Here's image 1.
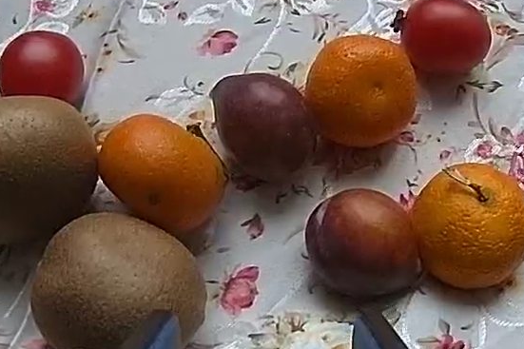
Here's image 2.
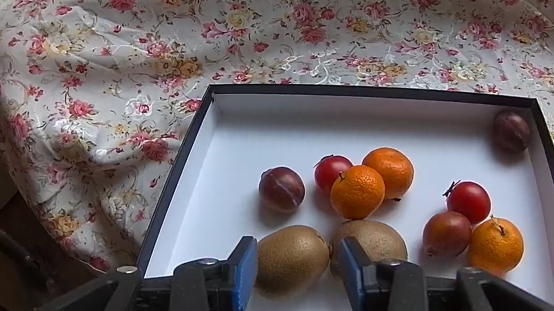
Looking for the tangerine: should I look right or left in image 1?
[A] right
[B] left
B
